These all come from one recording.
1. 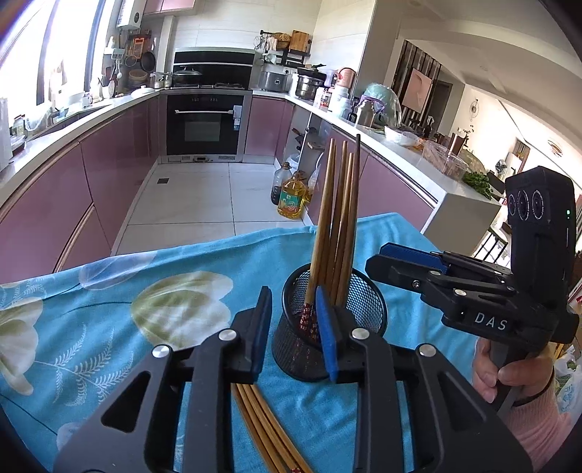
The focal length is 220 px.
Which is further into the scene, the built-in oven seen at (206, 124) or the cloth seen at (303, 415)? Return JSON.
{"estimate": "built-in oven"}

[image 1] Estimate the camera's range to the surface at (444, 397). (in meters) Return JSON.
{"estimate_m": 0.05}

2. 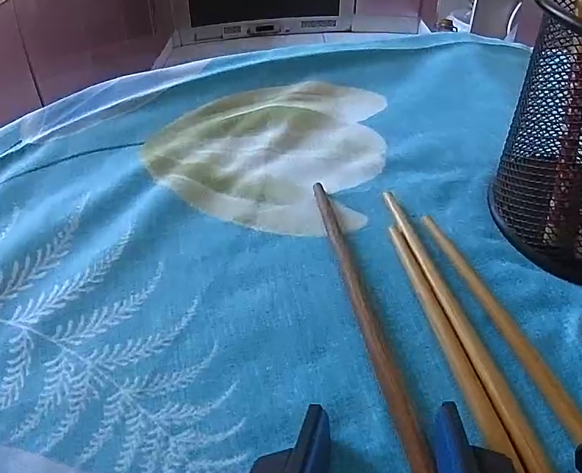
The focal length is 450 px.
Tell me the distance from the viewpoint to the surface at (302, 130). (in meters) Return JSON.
{"estimate_m": 0.23}

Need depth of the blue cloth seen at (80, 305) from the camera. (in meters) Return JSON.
{"estimate_m": 0.16}

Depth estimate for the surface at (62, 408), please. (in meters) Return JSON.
{"estimate_m": 0.13}

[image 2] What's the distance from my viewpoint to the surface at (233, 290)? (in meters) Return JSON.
{"estimate_m": 0.16}

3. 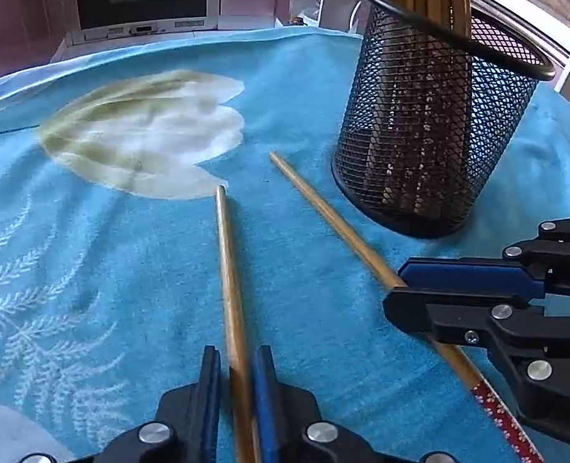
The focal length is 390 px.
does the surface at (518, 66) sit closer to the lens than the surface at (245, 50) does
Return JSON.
{"estimate": true}

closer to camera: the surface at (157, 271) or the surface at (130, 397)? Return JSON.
{"estimate": "surface at (130, 397)"}

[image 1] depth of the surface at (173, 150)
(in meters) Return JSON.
{"estimate_m": 1.92}

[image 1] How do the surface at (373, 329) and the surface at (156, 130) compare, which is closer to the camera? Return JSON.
{"estimate": "surface at (373, 329)"}

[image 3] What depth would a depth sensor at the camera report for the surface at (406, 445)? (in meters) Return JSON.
{"estimate_m": 0.11}

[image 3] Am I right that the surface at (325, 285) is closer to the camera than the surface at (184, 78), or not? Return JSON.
{"estimate": true}

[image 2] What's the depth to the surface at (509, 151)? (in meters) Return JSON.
{"estimate_m": 0.17}

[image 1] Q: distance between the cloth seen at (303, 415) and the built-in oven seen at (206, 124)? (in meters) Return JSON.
{"estimate_m": 2.27}

